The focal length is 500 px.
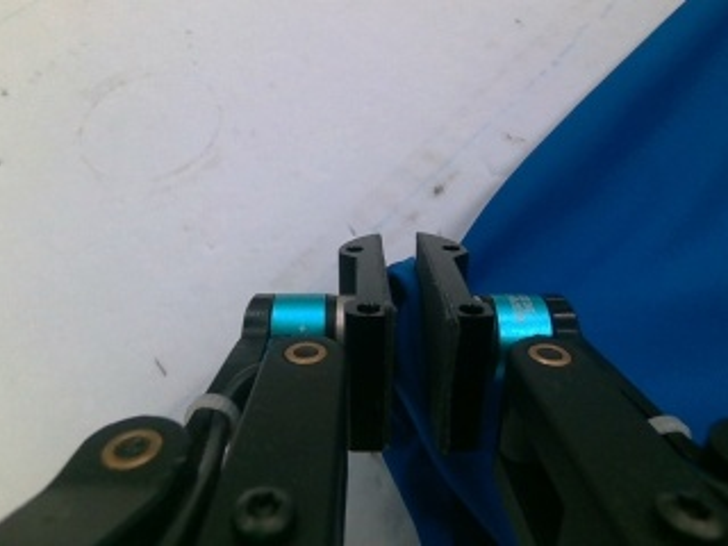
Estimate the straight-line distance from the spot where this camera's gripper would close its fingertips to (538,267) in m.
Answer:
0.043

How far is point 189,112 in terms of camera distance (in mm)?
172

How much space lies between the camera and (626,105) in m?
0.155

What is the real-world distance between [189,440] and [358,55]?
15.8cm

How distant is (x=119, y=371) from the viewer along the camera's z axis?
13.1 centimetres

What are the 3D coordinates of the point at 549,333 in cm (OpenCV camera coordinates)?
(3.1, 1.0, 8.4)

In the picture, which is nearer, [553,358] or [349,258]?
[553,358]

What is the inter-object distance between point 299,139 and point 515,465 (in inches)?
4.84

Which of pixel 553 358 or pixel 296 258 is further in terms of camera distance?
pixel 296 258

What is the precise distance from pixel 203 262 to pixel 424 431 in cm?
8.4

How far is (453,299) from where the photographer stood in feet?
0.282

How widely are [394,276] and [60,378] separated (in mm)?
95

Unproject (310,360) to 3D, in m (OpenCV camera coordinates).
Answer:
(-0.008, 0.013, 0.072)

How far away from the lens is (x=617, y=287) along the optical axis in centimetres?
12.3

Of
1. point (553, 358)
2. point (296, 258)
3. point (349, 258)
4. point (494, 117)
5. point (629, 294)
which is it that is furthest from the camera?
point (494, 117)

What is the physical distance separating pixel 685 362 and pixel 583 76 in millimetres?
109

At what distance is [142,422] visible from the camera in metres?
0.062

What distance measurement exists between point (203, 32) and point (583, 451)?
19.6cm

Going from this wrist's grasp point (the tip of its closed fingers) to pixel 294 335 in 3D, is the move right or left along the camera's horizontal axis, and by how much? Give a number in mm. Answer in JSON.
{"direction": "left", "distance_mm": 20}

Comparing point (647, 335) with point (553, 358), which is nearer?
point (553, 358)

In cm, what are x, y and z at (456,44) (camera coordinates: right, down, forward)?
(3.4, -8.4, 18.1)

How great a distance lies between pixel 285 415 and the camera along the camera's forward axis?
2.39 inches

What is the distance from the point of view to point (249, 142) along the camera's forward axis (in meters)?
0.165

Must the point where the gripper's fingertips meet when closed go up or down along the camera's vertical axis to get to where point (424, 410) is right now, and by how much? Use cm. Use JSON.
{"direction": "down", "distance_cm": 2.5}

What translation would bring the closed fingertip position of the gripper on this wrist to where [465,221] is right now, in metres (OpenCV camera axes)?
(0.022, -0.017, 0.034)

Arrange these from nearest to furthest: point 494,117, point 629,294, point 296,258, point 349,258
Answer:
1. point 349,258
2. point 629,294
3. point 296,258
4. point 494,117

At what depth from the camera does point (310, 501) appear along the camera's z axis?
49 mm
